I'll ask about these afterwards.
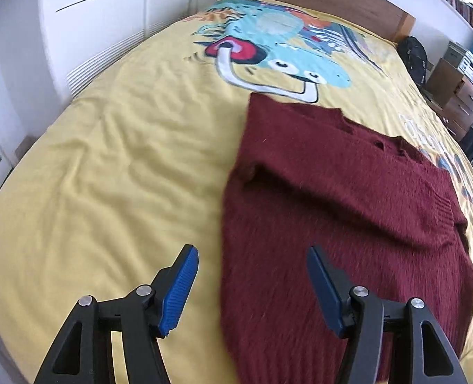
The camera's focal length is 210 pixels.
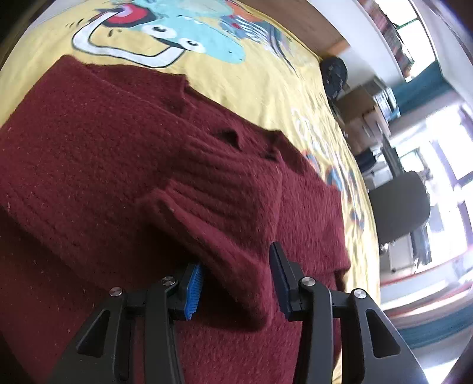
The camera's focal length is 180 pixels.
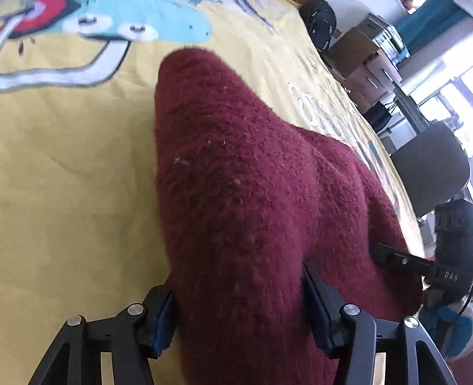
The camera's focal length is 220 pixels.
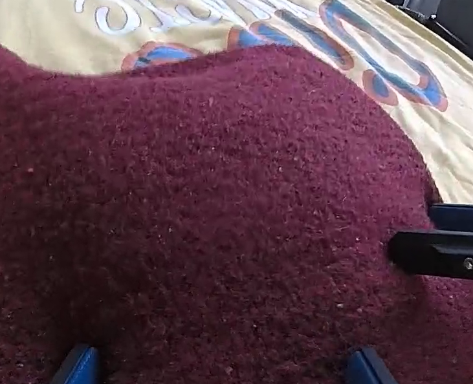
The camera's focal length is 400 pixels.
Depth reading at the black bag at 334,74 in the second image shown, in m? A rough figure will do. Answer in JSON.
{"answer_m": 1.11}
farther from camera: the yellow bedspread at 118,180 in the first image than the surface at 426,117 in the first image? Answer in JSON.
{"answer": false}
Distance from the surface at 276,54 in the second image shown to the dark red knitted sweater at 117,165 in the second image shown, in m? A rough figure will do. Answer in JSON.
{"answer_m": 0.96}
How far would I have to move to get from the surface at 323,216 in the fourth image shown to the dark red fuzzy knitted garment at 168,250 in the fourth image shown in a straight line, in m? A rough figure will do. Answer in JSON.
{"answer_m": 0.05}
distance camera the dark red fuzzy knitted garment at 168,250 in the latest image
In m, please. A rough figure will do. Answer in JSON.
{"answer_m": 0.11}
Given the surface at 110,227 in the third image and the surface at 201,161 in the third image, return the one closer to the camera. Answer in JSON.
{"answer": "surface at 201,161 in the third image"}
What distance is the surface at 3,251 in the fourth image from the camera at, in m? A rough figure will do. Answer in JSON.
{"answer_m": 0.10}
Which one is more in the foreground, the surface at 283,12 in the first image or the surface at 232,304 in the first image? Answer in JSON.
{"answer": "surface at 232,304 in the first image"}
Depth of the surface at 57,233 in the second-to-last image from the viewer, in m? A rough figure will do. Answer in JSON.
{"answer_m": 0.11}
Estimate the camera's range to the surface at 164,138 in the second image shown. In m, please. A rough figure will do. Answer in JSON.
{"answer_m": 0.15}
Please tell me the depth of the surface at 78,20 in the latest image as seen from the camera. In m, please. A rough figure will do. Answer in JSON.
{"answer_m": 0.30}
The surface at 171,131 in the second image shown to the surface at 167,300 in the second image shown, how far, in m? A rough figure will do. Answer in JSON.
{"answer_m": 0.15}
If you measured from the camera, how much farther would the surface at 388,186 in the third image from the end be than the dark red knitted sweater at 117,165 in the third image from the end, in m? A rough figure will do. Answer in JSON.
{"answer_m": 0.77}
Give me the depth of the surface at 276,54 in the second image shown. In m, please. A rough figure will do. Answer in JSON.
{"answer_m": 0.70}
